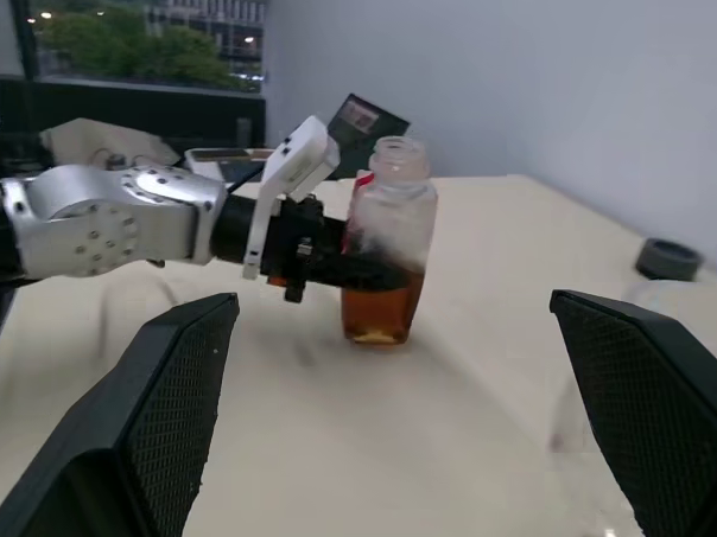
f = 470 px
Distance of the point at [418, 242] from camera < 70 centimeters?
Yes
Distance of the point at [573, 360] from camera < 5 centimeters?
No
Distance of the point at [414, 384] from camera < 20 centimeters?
No
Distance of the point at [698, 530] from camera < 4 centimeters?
No
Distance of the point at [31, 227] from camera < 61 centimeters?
Yes
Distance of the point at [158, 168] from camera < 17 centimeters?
No
